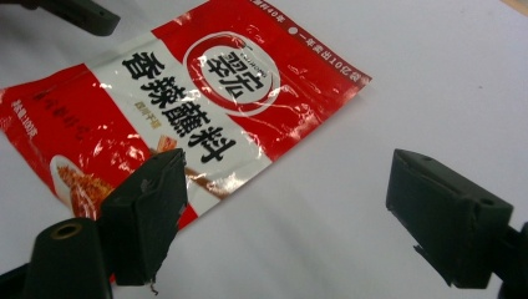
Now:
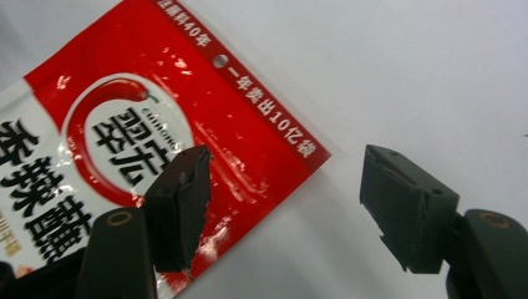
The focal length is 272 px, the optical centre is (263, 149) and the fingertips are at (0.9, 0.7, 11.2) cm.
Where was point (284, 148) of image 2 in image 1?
[340, 77]
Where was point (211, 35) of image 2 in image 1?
[285, 16]
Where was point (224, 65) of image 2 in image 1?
[296, 32]
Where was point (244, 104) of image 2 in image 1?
[311, 53]
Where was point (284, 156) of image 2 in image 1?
[341, 81]
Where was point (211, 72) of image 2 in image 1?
[287, 36]
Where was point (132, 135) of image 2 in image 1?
[234, 67]
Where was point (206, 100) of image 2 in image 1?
[285, 51]
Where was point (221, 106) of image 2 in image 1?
[295, 54]
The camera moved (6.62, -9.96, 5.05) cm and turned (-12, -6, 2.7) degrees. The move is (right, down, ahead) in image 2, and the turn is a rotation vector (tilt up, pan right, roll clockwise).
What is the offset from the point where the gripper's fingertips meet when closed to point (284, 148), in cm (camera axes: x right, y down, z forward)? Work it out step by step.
Same point in image 1: (340, 77)
Lens distortion: small
Corrected for the turn = (340, 77) rotated by (12, 6, -2.7) degrees = (375, 2)
Parallax in y = 2 - 148 = -146 px
Pixels from centre = 2 - 149 = -147 px
Depth = (focal length * move down - pixels from centre * move ahead) / parallax = (272 * (-9.96) - (-147) * 5.05) / (-146) = (-2709.12 - (-742.35)) / (-146) = -1966.77 / (-146) = 13.5 cm
Right of the camera = (x - centre x) * depth / focal length = (284 - 263) * 13.5 / 272 = 1.0 cm
Down from the camera = (y - centre y) * depth / focal length = (148 - 149) * 13.5 / 272 = 0.0 cm
Offset = (right, down, depth) - fingertips = (1.0, 0.0, 13.5) - (0.9, 0.7, 11.2) = (0.1, -0.7, 2.3) cm
Between the fingers? no
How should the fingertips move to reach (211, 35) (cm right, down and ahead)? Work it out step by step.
Same point in image 1: (285, 16)
Lens distortion: small
Corrected for the turn = (285, 16) rotated by (12, 6, -2.7) degrees = (311, -68)
Parallax in y = -68 - 35 = -103 px
Pixels from centre = -68 - 149 = -217 px
Depth = (focal length * move down - pixels from centre * move ahead) / parallax = (272 * (-9.96) - (-217) * 5.05) / (-103) = (-2709.12 - (-1095.85)) / (-103) = -1613.27 / (-103) = 15.7 cm
Right of the camera = (x - centre x) * depth / focal length = (211 - 263) * 15.7 / 272 = -3.0 cm
Down from the camera = (y - centre y) * depth / focal length = (35 - 149) * 15.7 / 272 = -6.6 cm
Offset = (right, down, depth) - fingertips = (-3.0, -6.6, 15.7) - (0.9, 0.7, 11.2) = (-3.9, -7.3, 4.5) cm
Between the fingers? no
